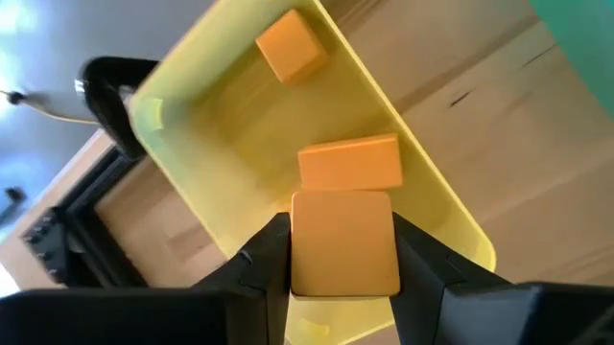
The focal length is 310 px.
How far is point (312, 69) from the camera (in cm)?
19.3
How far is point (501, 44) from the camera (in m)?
0.18
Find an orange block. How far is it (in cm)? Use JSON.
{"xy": [344, 241], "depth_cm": 9.0}
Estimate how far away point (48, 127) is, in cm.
144.5
